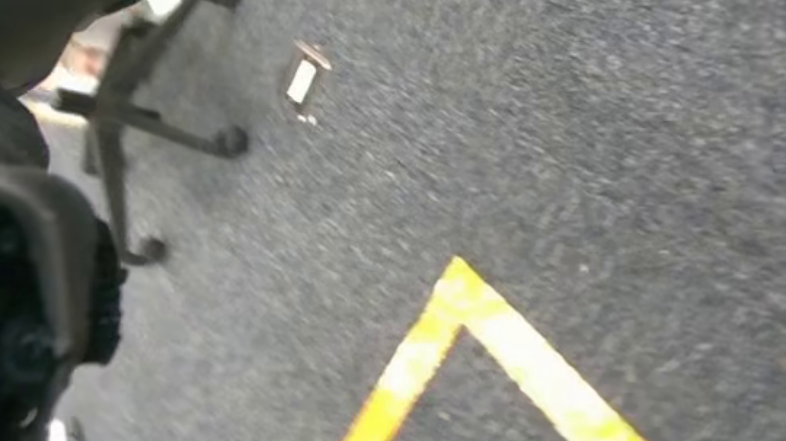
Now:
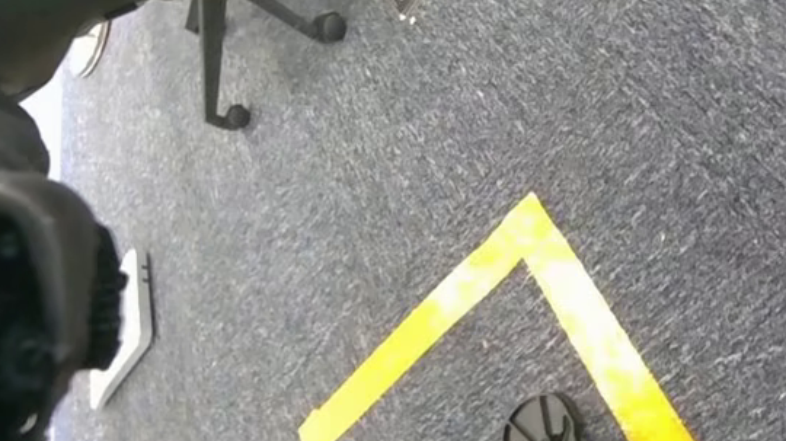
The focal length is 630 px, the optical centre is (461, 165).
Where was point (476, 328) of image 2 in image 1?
[433, 402]
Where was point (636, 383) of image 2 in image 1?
[592, 414]
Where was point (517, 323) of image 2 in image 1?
[471, 387]
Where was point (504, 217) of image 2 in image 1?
[435, 286]
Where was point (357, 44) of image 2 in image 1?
[262, 152]
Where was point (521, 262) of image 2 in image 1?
[461, 326]
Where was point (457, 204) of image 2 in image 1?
[390, 285]
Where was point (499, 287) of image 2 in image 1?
[447, 356]
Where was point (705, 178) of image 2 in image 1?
[608, 205]
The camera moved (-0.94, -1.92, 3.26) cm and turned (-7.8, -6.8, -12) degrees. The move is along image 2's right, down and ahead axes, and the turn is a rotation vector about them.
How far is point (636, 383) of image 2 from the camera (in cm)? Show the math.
In image 1: (592, 414)
Lens distortion: small
Corrected for the turn = (592, 414) rotated by (7.8, 6.8, 12) degrees = (618, 354)
Parallax in y = 354 - 383 = -29 px
Pixels from centre = 354 - 165 = 189 px
Depth = (focal length * move down - pixels from centre * move ahead) / parallax = (630 * (-1.92) - 189 * 3.26) / (-29) = (-1209.6 - 616.14) / (-29) = -1825.74 / (-29) = 63.0 cm
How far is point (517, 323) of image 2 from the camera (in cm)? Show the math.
In image 1: (471, 387)
Lens distortion: small
Corrected for the turn = (471, 387) rotated by (7.8, 6.8, 12) degrees = (508, 301)
Parallax in y = 301 - 323 = -22 px
Pixels from centre = 301 - 165 = 136 px
Depth = (focal length * move down - pixels from centre * move ahead) / parallax = (630 * (-1.92) - 136 * 3.26) / (-22) = (-1209.6 - 443.36) / (-22) = -1652.96 / (-22) = 75.1 cm
